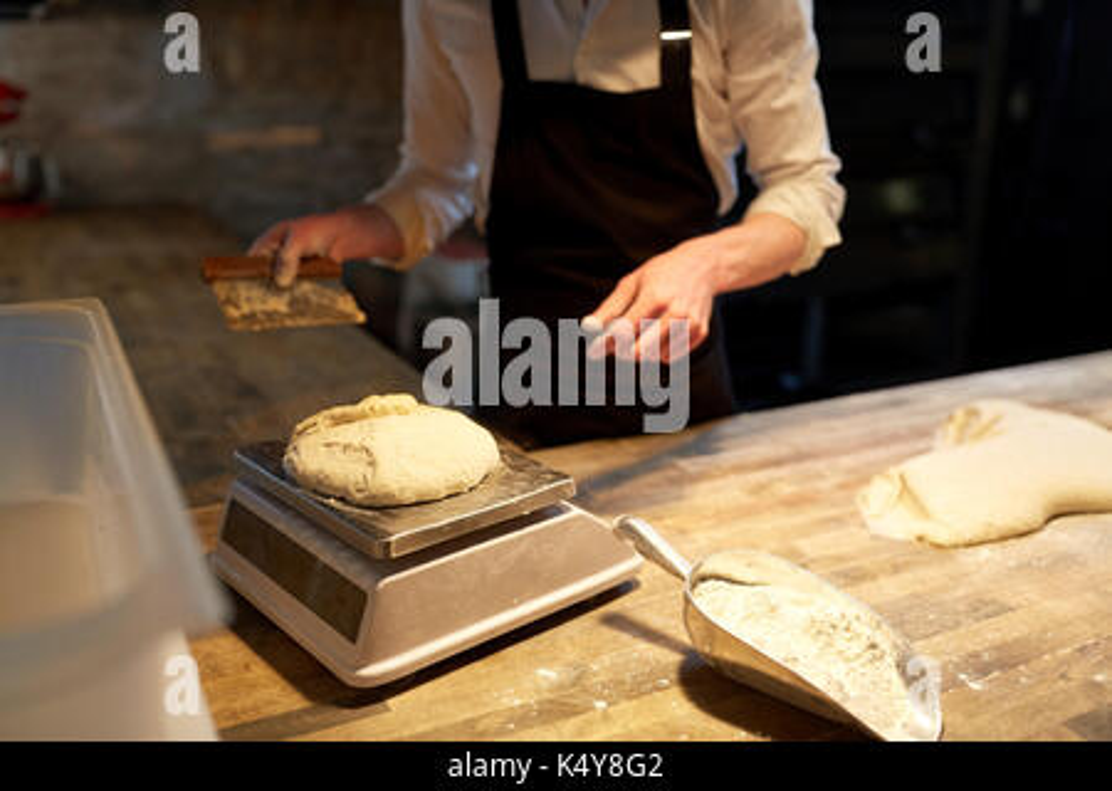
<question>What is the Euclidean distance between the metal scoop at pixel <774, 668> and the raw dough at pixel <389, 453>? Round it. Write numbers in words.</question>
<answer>one foot</answer>
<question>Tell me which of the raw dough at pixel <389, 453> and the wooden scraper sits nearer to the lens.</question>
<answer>the raw dough</answer>
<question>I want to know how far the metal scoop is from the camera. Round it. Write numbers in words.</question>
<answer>four feet</answer>
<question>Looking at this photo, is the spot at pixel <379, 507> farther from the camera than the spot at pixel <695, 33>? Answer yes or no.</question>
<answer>no</answer>
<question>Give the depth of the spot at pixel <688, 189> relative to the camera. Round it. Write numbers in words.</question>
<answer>six feet</answer>
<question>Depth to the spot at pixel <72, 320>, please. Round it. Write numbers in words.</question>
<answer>four feet</answer>
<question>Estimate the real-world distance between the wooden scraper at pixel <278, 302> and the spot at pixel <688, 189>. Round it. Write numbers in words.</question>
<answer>two feet</answer>
